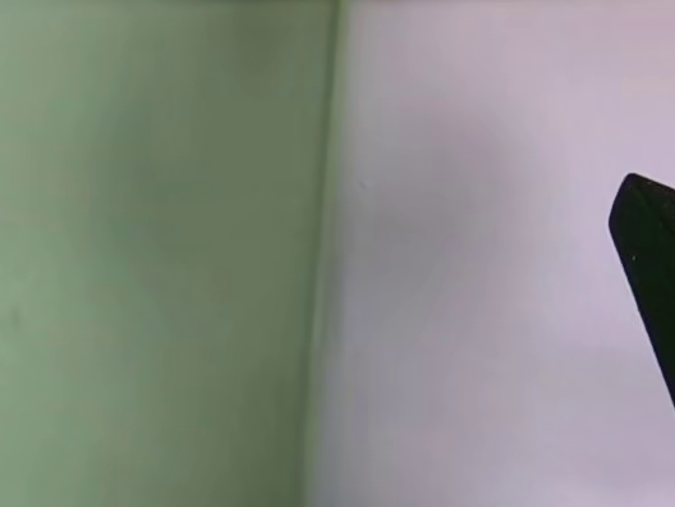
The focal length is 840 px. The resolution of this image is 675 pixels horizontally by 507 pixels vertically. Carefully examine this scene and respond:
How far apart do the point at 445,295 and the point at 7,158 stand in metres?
0.159

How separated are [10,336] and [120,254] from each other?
0.048 metres

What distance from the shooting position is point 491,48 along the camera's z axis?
0.271m

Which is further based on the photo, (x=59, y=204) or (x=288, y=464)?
(x=59, y=204)

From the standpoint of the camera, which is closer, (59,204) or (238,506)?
(238,506)

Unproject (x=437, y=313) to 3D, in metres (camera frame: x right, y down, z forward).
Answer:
(0.029, 0.018, 0.259)

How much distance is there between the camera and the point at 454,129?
0.268m

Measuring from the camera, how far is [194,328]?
26.7cm

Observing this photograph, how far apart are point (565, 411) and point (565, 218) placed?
56 mm

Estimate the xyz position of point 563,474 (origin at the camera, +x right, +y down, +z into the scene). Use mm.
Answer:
(63, 63, 248)

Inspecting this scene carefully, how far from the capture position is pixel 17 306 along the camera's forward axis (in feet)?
0.907

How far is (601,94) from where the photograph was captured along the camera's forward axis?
0.264 meters

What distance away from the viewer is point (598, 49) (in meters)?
0.267

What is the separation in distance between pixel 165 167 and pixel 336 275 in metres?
0.069

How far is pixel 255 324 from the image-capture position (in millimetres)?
265

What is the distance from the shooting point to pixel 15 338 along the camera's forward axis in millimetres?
275

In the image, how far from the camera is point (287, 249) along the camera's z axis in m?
0.267

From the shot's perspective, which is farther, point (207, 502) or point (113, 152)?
point (113, 152)

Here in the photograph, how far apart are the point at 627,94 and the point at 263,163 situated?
0.112 meters

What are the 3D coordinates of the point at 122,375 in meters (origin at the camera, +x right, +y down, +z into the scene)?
(-0.071, 0.040, 0.268)

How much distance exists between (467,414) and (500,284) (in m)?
0.040
